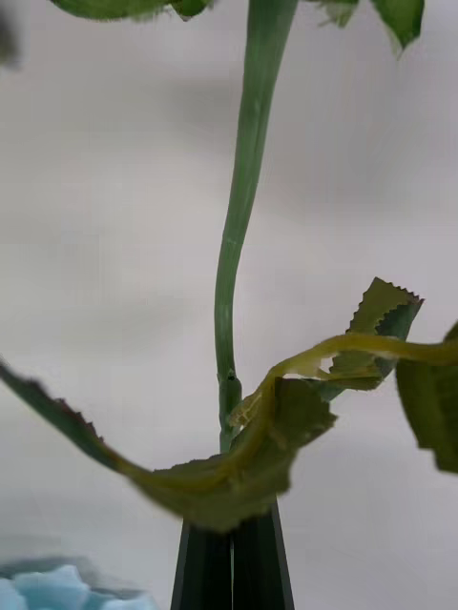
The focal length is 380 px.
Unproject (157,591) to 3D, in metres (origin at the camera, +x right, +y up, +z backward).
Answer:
(-0.035, -0.151, -0.196)

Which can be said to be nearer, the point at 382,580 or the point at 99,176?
the point at 99,176

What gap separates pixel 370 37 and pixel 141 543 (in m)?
0.239

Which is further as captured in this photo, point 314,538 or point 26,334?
point 314,538

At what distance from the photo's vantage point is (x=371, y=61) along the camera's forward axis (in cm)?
13.1

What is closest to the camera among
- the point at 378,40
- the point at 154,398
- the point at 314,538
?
the point at 378,40

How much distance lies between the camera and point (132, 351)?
0.511 feet

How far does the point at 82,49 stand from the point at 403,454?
0.217m

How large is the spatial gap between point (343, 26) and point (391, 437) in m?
0.173

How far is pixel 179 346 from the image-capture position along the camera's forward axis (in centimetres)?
15.7

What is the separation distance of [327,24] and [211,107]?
1.90 inches

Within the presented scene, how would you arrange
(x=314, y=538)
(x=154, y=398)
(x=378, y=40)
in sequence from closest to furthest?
(x=378, y=40)
(x=154, y=398)
(x=314, y=538)

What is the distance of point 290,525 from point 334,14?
0.222 metres

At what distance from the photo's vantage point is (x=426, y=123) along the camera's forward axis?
0.456ft

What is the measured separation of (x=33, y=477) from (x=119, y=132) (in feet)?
0.502

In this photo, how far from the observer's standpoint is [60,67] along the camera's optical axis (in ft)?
0.408

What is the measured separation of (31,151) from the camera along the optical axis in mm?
131

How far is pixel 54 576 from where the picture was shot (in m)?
0.177

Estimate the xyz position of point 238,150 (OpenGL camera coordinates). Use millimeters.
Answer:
(5, 57, -136)

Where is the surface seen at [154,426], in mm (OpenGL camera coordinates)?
(-31, -54, -167)

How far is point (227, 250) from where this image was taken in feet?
0.481

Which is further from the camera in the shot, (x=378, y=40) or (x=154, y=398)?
(x=154, y=398)

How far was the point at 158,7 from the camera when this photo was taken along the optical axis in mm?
121
